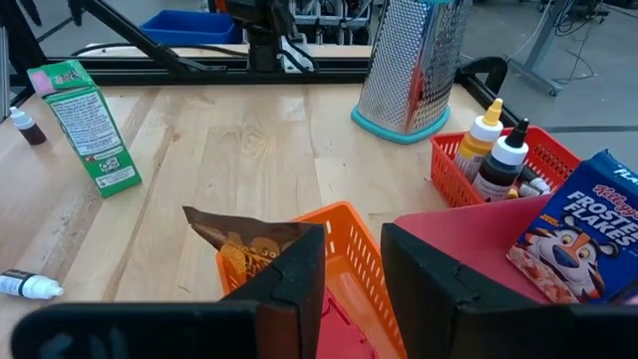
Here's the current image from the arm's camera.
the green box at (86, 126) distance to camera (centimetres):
29.3
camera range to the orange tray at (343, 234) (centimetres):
27.9
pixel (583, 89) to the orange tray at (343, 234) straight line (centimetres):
324.7
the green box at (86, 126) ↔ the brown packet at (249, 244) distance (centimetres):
22.1
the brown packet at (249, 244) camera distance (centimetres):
18.8
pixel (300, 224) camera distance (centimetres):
17.8
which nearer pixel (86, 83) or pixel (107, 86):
pixel (86, 83)
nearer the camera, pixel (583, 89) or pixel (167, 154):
pixel (167, 154)
